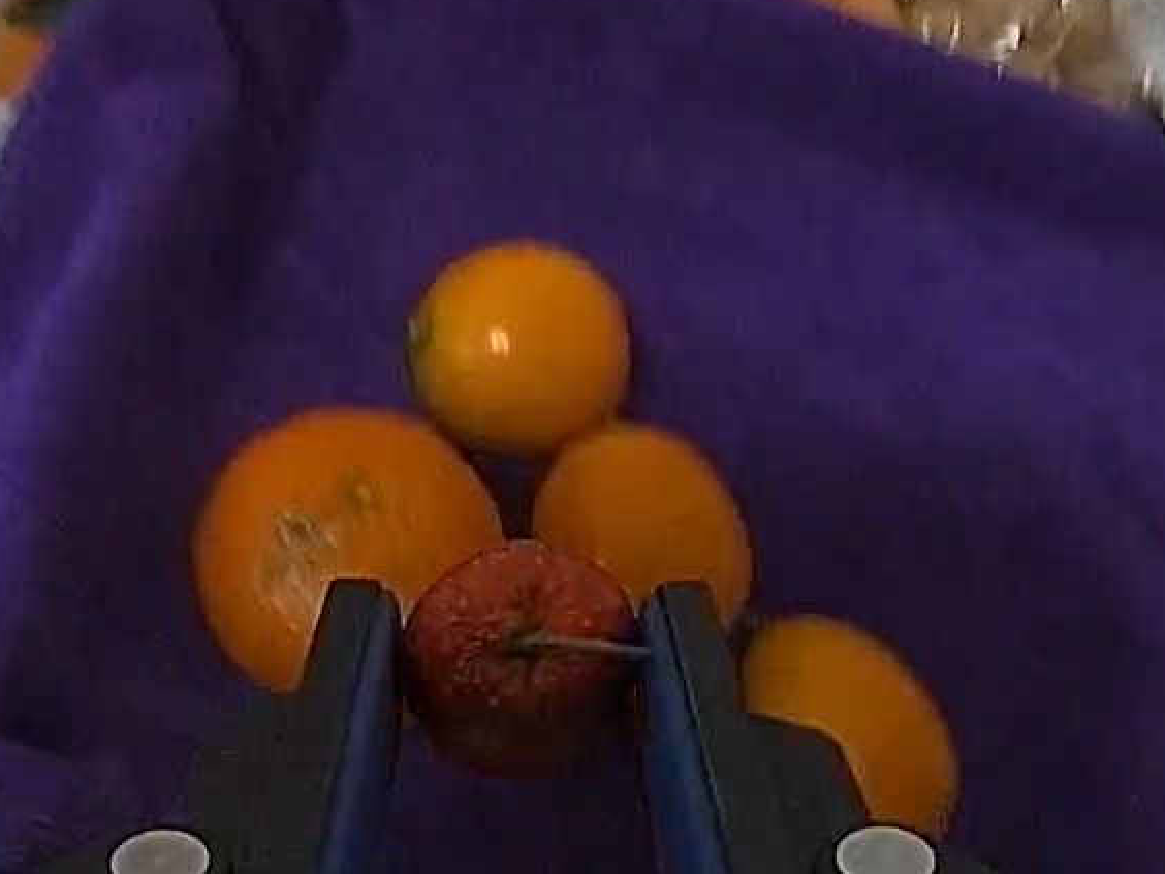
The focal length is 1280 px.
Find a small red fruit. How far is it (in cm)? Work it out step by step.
Pixel: (507, 666)
Edge pixels: (512, 776), (523, 542)
Apparent size = √((523 - 512)² + (776 - 542)²) = 234 px
Actual size ≈ 2.2 cm
Depth = focal length · actual size / apparent size = 1280 · 2.2 / 234 = 12.0 cm
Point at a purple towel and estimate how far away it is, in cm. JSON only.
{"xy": [1000, 366], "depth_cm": 25.7}
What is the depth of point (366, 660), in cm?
10.5
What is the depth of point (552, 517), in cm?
17.8
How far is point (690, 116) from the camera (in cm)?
26.2
